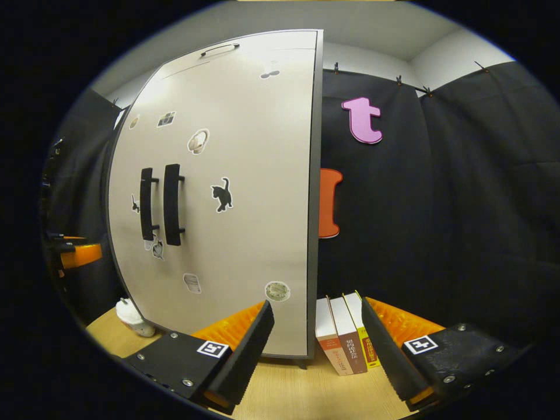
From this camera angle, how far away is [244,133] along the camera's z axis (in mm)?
266

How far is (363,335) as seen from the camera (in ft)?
0.778

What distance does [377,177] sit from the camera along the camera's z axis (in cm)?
66.9

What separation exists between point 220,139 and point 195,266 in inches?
9.56

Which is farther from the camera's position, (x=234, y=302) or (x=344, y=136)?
(x=344, y=136)

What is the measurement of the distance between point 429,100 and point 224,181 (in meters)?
1.171

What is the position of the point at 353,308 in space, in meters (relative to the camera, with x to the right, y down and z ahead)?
(0.145, 0.237, 0.316)

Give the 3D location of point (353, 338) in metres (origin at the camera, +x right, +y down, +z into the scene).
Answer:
(0.119, 0.263, 0.240)

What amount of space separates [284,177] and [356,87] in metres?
0.843

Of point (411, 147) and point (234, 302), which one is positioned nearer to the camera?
point (234, 302)

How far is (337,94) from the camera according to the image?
686 millimetres

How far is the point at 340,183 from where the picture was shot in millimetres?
687

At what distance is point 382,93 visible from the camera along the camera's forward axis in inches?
26.32

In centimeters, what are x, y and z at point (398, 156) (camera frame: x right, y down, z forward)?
(50.4, -27.3, 65.8)

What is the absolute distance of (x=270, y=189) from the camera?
0.873ft

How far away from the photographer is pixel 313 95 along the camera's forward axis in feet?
0.816

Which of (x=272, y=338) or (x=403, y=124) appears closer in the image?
(x=272, y=338)

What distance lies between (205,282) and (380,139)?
0.837m

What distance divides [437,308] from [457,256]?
33.0 cm

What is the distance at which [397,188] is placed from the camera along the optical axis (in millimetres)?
659

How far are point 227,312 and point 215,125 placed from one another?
0.374m
